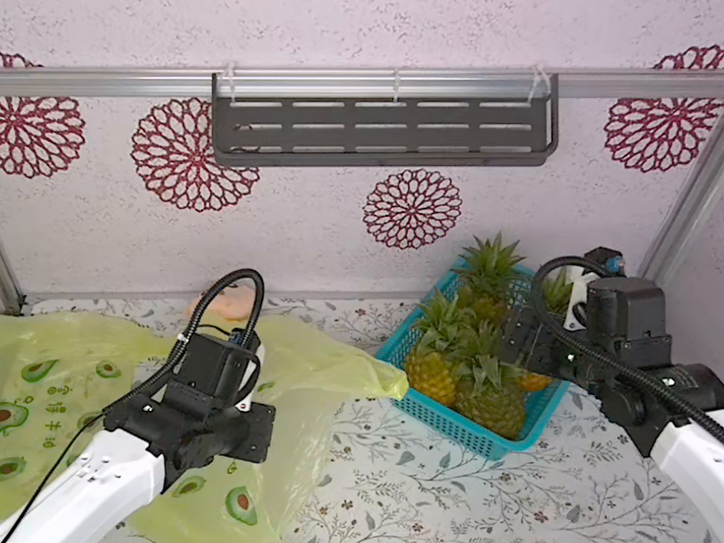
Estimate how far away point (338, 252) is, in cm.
122.6
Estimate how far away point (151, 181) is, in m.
1.10
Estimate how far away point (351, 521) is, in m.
0.95
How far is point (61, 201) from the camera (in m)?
1.12
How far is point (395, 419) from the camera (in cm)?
106.4
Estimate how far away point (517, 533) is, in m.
0.95
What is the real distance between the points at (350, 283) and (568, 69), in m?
0.51
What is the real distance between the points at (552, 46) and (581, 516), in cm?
66.9
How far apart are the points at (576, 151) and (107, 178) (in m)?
0.76
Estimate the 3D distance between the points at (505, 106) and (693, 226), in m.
0.41
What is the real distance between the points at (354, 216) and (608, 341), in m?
0.63
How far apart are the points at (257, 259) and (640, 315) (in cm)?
75.3
